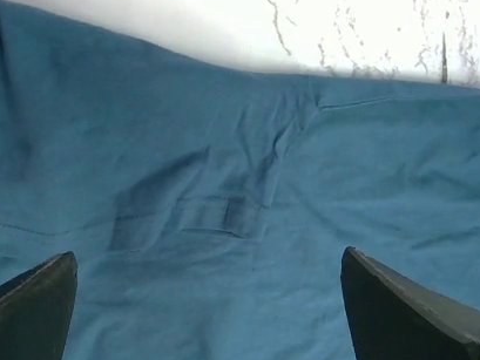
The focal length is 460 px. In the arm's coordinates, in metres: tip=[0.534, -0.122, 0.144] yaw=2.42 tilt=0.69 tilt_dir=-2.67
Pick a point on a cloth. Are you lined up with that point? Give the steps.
Cloth: pixel (209, 191)
Where the gripper would land, going straight down: (147, 187)
Error right in the image ≈ 0.037 m
Error up in the image ≈ -0.006 m
Image right, in the arm's axes = (cos(yaw), sin(yaw)) = (cos(2.42), sin(2.42)) = (-0.751, 0.661)
Image up, in the arm's axes = (-sin(yaw), cos(yaw)) = (-0.661, -0.751)
Move = error right * image right + error up * image up = 0.037 * (-0.751, 0.661) + (-0.006) * (-0.661, -0.751) = (-0.024, 0.029) m
Target = tip + move = (0.534, -0.122) + (-0.024, 0.029) = (0.510, -0.093) m
Distance to move = sqrt((-0.024)^2 + 0.029^2) = 0.038 m
Lined up (within 0.02 m)? 0.038 >= 0.02, so no
